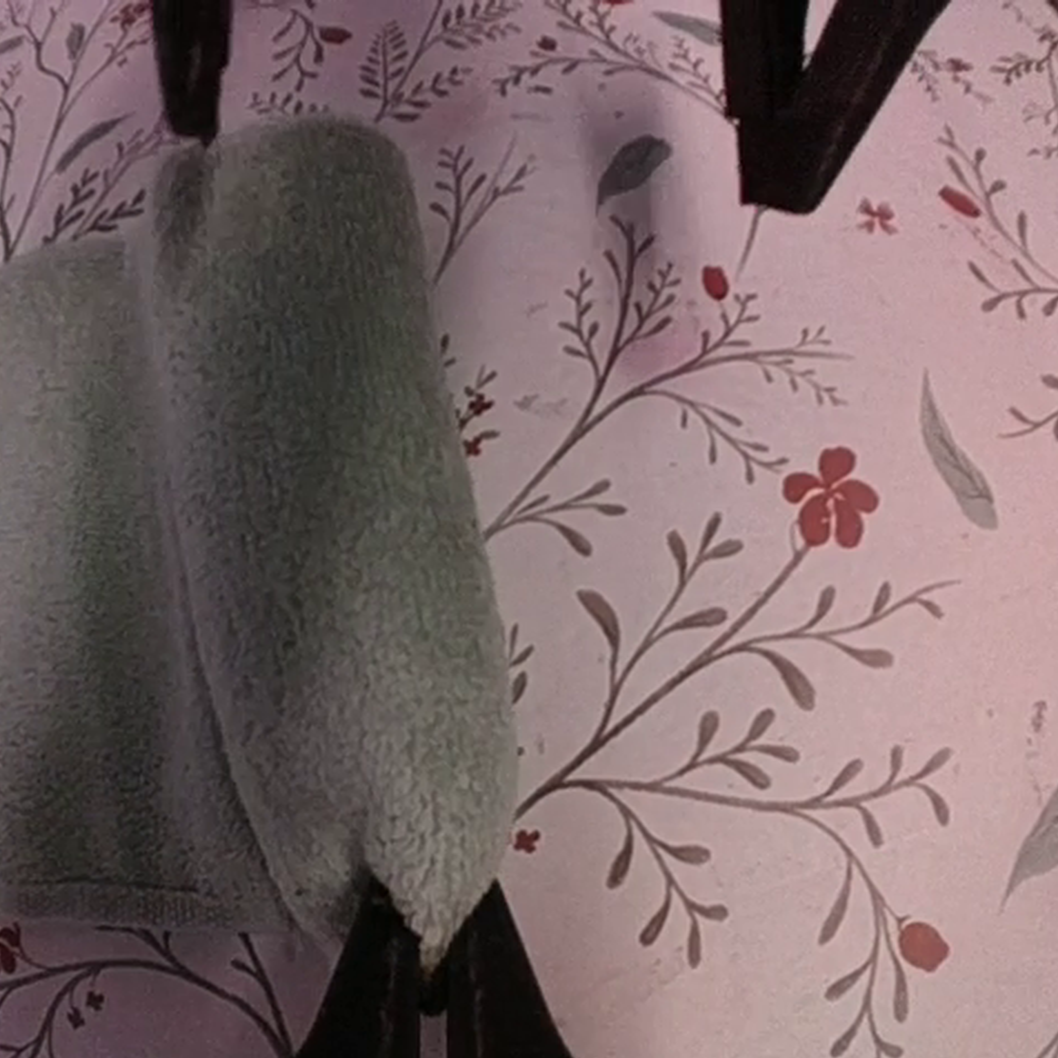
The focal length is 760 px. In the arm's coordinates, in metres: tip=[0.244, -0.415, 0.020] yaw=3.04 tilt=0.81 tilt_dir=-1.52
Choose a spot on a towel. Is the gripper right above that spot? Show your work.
Towel: at (130, 643)
Where the gripper would land: (450, 890)
Gap right in the image ≈ -0.054 m
Gap up in the image ≈ 0.039 m
Image right, in the arm's axes = (cos(yaw), sin(yaw)) = (cos(3.04), sin(3.04)) = (-0.995, 0.101)
Image up, in the arm's axes = (-sin(yaw), cos(yaw)) = (-0.101, -0.995)
Move = gap right × image right + gap up × image up = -0.054 × (-0.995, 0.101) + 0.039 × (-0.101, -0.995) = (0.050, -0.044) m
Goal = tip + move = (0.244, -0.415) + (0.050, -0.044) = (0.294, -0.459) m
Length of the move = √(0.050² + (-0.044)²) = 0.067 m
Lined up (within 0.02 m)? 0.067 ≥ 0.02, so no
